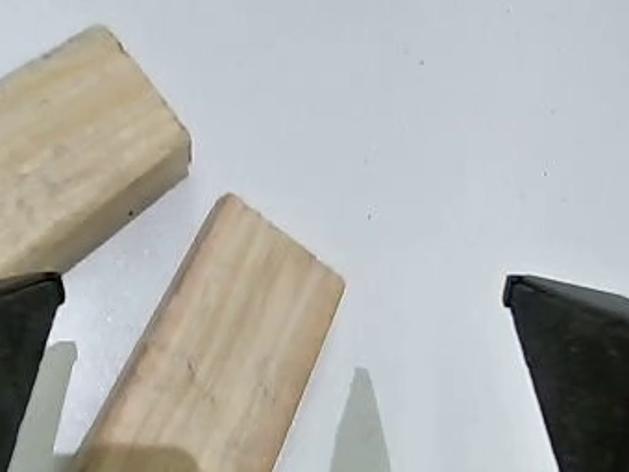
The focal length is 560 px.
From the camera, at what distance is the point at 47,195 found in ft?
0.374

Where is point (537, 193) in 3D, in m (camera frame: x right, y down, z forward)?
(0.078, -0.015, 0.201)

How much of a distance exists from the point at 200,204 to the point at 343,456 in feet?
0.250

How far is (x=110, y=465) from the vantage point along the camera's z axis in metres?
0.105

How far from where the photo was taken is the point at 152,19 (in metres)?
0.167

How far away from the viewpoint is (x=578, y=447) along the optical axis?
80mm

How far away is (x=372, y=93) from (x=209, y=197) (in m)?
0.070

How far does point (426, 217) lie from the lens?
17.9 cm

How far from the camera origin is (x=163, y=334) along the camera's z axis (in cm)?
11.9

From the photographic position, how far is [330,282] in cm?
13.7

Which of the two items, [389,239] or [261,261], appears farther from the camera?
[389,239]

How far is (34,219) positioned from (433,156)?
0.412 ft

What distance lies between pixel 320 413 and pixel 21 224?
0.280 ft

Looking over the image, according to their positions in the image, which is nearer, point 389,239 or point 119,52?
point 119,52

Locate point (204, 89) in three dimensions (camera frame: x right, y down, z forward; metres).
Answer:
(-0.032, -0.043, 0.165)

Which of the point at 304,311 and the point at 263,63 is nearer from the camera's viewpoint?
the point at 304,311

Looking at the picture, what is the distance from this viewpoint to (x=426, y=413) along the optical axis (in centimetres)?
15.6

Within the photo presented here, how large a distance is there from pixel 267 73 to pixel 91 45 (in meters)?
0.060

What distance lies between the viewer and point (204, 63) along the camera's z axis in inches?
6.62

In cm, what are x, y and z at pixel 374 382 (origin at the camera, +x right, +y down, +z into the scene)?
(1.6, 4.0, 15.4)
